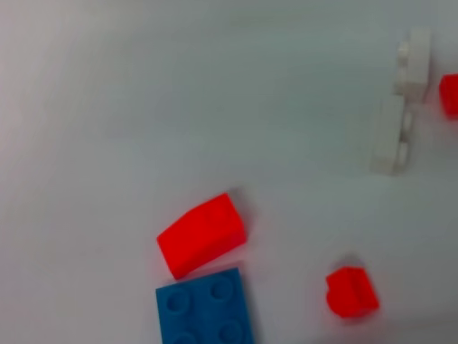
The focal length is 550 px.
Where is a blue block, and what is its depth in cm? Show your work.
Location: (203, 310)
Endpoints: (160, 323), (245, 306)
Span in pixels = √((245 − 160)² + (323 − 306)²) = 87 px
Real span ≈ 3.0 cm
Distance = focal length × real span ÷ span in pixels = 550 × 3.0 ÷ 87 = 19.0 cm
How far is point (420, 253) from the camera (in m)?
0.21
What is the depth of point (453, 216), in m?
0.22
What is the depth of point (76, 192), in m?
0.23
